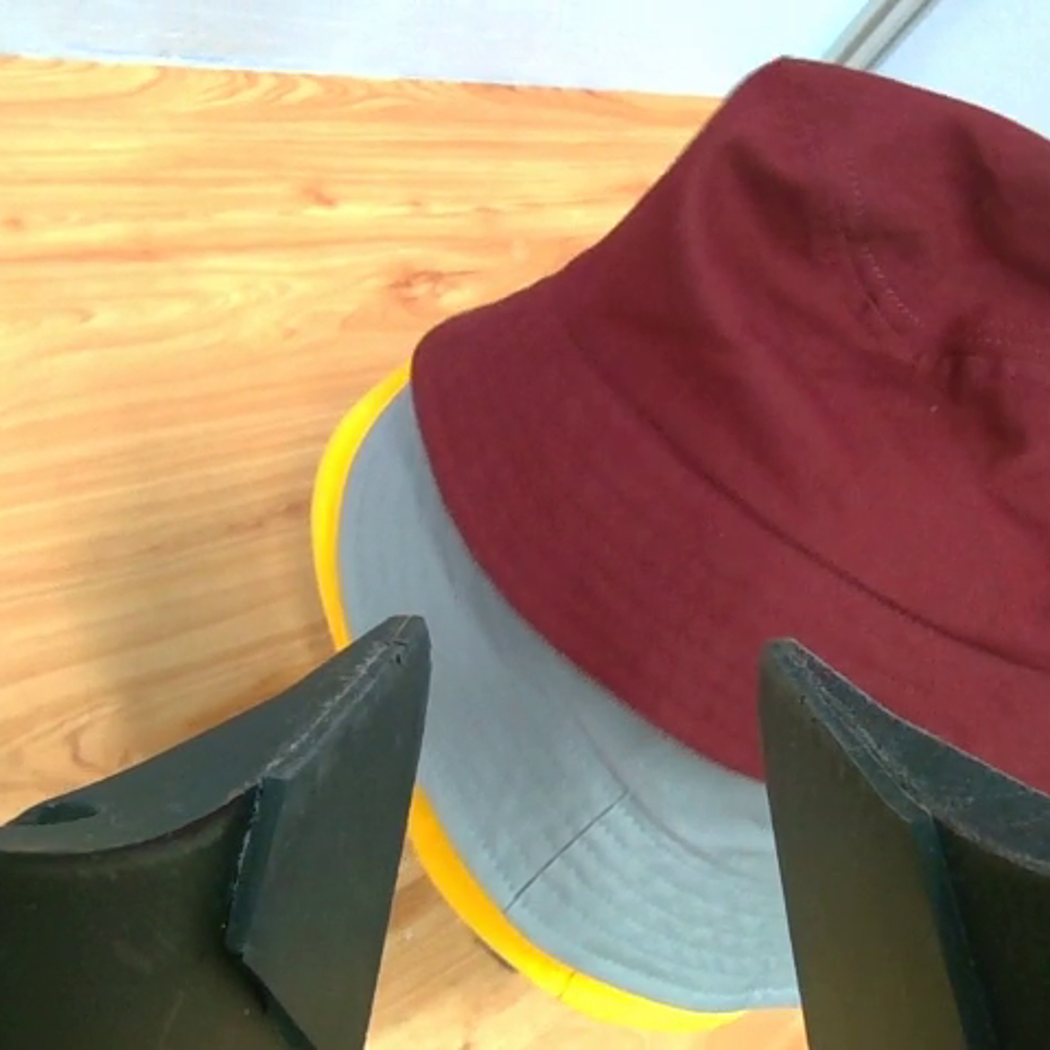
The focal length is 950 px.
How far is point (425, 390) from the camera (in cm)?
25.7
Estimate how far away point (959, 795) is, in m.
0.084
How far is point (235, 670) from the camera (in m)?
0.383
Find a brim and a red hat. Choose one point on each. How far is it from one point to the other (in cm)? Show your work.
Brim: pixel (589, 832), depth ≈ 24.9 cm
Red hat: pixel (867, 416), depth ≈ 22.7 cm
Offset in the image plane ≈ 12.6 cm
Depth offset = 24.9 − 22.7 = 2.2 cm
Total distance = √(offset in the image plane² + depth offset²) = √(12.6² + 2.2²) = 12.8 cm
